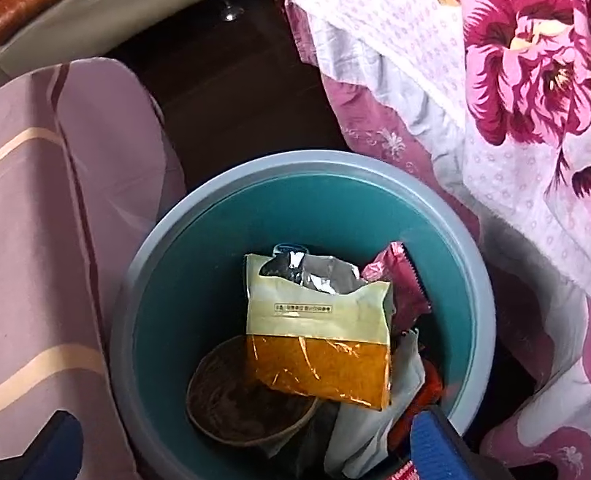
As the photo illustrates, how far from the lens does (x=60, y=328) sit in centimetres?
22.6

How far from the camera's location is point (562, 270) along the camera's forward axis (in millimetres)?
240

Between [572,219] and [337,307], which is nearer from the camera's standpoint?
[572,219]

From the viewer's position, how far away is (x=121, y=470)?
0.650ft

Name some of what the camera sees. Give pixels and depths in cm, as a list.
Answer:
- bin (476, 291): 23.3 cm

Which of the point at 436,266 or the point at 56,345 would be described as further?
the point at 436,266

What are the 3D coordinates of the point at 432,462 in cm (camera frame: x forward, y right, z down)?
(9.5, 3.4, 5.2)

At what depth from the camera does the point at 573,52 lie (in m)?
0.180

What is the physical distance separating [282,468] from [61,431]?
251 mm

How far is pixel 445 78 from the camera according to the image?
1.019ft

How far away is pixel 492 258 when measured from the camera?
0.388 meters

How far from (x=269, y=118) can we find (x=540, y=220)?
77.4 centimetres

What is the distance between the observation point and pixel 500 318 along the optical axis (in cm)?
42.9

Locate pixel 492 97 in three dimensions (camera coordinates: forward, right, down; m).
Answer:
(0.237, 0.116, -0.085)

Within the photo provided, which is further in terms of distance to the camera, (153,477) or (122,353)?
(122,353)

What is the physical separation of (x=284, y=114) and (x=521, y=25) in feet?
2.585

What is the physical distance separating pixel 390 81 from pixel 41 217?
1.158 ft

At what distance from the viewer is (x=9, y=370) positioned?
0.709 feet
